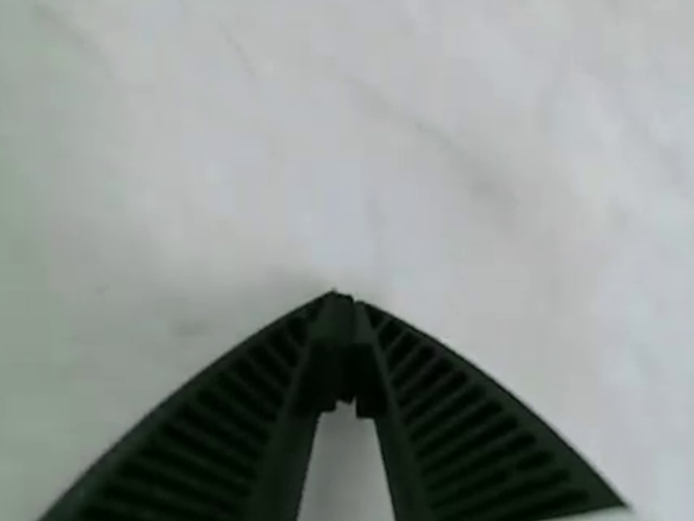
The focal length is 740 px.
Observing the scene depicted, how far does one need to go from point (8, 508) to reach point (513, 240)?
0.098 m

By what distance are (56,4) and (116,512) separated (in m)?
0.087

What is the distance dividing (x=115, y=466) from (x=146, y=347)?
0.132 ft

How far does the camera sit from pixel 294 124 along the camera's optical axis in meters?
0.123

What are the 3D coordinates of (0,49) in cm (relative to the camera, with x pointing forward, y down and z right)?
(13.0, -3.7, -6.0)

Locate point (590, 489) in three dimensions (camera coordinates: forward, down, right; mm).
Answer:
(86, 26, 28)

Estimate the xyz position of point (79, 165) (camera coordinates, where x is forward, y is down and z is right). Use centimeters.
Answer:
(12.9, -1.6, -4.6)

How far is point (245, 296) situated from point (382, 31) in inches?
1.97

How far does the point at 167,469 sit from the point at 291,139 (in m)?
0.057

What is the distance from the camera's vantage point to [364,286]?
0.123m

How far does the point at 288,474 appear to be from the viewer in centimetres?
9.8

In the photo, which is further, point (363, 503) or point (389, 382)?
point (363, 503)

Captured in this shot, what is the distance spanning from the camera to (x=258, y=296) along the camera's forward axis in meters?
0.126

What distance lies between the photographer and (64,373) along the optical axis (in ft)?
0.431

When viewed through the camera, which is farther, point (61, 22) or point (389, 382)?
point (61, 22)

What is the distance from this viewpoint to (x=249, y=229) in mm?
126

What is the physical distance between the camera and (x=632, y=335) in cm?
11.7

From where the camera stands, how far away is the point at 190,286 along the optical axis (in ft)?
0.418

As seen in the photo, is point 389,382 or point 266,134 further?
point 266,134

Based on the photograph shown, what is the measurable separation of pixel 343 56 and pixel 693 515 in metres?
0.093

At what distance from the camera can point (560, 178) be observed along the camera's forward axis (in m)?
0.117
